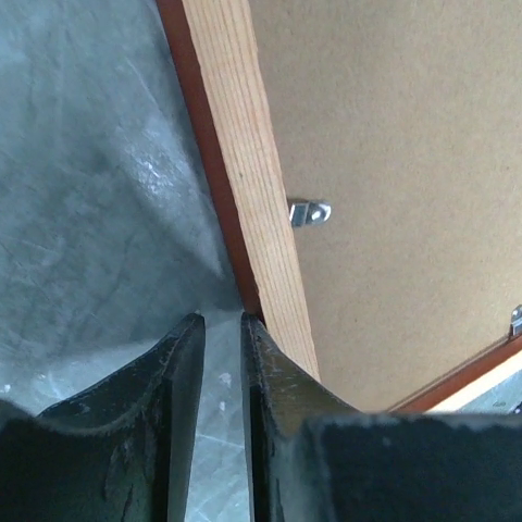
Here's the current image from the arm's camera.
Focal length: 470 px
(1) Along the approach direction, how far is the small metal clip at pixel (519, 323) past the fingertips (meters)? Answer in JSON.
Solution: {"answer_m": 0.052}
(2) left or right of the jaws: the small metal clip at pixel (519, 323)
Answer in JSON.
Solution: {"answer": "right"}
